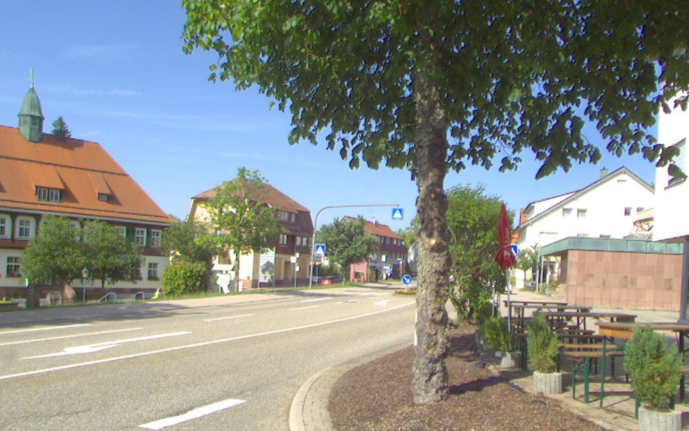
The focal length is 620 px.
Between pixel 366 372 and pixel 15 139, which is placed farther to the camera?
pixel 15 139

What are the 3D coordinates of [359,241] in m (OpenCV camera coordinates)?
(1.29, 2.22, 55.04)

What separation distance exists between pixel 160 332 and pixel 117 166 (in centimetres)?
6105

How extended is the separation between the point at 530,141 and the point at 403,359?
374 centimetres

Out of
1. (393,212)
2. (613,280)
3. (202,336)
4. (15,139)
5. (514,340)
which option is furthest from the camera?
(15,139)

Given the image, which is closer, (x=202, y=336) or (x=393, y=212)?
(x=202, y=336)

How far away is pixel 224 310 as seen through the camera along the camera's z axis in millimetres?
22161

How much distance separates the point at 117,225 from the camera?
187ft

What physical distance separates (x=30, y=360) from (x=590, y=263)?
28.6m

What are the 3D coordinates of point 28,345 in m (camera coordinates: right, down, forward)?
(-5.99, 2.37, 11.42)

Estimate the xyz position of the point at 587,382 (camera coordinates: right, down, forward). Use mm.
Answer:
(2904, 1917, 7426)

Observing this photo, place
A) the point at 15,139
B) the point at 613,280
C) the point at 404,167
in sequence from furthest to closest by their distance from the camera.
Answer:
1. the point at 15,139
2. the point at 613,280
3. the point at 404,167

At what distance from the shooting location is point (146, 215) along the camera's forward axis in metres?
68.2

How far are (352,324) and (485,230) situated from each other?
465 centimetres

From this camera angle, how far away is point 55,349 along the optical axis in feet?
36.0

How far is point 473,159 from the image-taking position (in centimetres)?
785

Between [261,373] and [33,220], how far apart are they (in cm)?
5824

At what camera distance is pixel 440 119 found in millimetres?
6587

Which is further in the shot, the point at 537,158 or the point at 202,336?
the point at 202,336

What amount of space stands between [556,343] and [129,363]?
666 centimetres

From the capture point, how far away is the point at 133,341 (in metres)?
12.5

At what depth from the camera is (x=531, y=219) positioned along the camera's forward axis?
66560 mm

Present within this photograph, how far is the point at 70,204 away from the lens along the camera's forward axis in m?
62.5
